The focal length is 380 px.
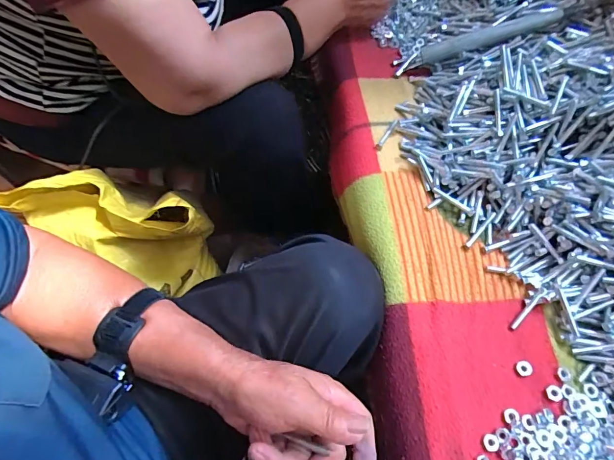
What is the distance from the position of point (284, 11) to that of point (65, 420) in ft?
1.73

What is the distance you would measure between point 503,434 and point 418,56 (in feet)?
1.69

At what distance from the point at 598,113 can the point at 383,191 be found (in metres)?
0.25

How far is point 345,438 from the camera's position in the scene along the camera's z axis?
0.29m

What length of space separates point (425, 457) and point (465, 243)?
236 millimetres

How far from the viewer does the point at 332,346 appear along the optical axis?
1.197 ft

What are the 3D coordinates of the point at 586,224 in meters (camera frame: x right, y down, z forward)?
(0.304, -0.006, 0.404)

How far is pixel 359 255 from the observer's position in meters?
0.41

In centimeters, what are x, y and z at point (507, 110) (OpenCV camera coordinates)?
(24.9, -14.8, 46.3)

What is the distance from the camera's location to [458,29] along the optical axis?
58.0 cm

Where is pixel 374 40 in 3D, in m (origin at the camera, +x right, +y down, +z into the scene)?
(0.110, -0.309, 0.618)

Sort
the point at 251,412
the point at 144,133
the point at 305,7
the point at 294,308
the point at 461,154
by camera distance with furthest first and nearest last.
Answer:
the point at 144,133 → the point at 305,7 → the point at 461,154 → the point at 294,308 → the point at 251,412

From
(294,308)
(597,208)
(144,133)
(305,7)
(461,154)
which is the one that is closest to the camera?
(294,308)

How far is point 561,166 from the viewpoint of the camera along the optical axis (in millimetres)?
442

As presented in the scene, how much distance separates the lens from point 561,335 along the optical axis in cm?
39.8

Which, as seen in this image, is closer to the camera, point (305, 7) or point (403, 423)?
point (403, 423)

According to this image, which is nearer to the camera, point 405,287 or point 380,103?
point 405,287

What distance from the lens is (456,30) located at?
0.58 meters

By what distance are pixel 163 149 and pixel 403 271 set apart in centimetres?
46.7

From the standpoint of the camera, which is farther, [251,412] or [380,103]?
[380,103]

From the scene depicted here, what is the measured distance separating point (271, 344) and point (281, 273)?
6.7cm

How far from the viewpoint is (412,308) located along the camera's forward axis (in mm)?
400

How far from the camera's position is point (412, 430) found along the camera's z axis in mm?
356
